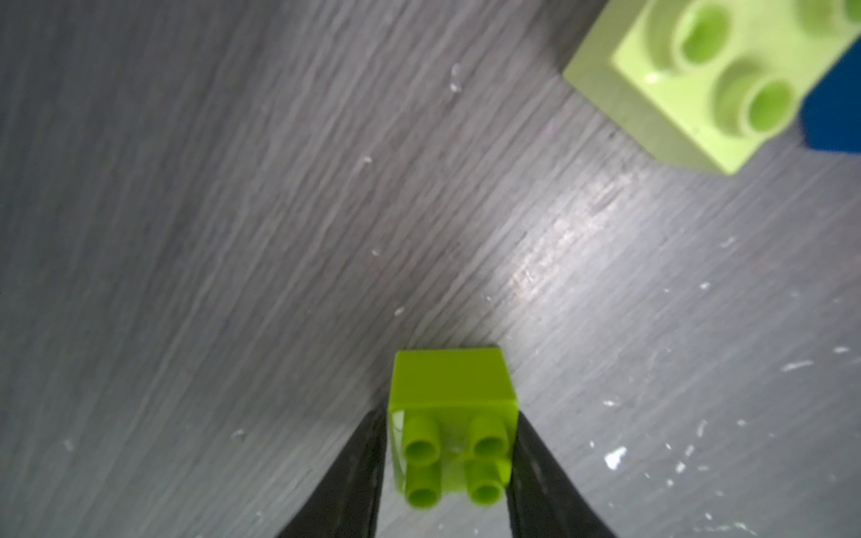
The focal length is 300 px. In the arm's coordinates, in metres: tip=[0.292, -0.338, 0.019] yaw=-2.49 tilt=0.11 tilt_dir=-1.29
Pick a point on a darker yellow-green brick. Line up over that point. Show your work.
Darker yellow-green brick: at (451, 386)
Where the gripper would land: (438, 428)
Error right in the image: about 0.003 m
Error up in the image: about 0.027 m
Image right, in the arm's axes = (cos(yaw), sin(yaw)) = (cos(-2.49), sin(-2.49)) = (-0.795, -0.606)
Image up, in the arm's axes = (-sin(yaw), cos(yaw)) = (0.606, -0.795)
Move = error right * image right + error up * image up = 0.003 * (-0.795, -0.606) + 0.027 * (0.606, -0.795) = (0.014, -0.023) m
Target = tip + move = (0.292, -0.338) + (0.014, -0.023) = (0.306, -0.361) m
Length of the move = sqrt(0.014^2 + (-0.023)^2) = 0.027 m
Already lined up (within 0.02 m)? 0.027 >= 0.02, so no
